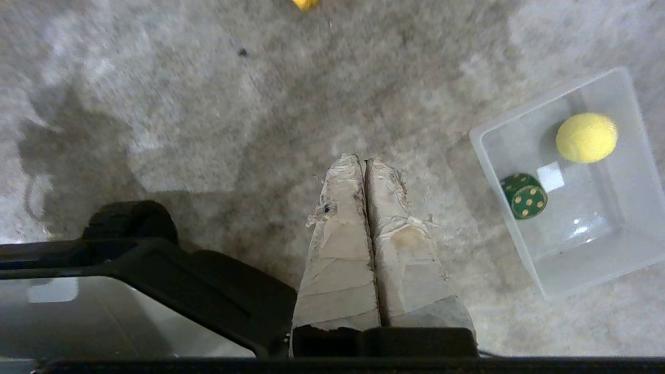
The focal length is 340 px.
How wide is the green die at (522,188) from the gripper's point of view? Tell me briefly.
About 4.7 centimetres across.

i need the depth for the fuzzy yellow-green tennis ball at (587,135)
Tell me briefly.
The camera is 41.9 centimetres from the fuzzy yellow-green tennis ball at (587,135).

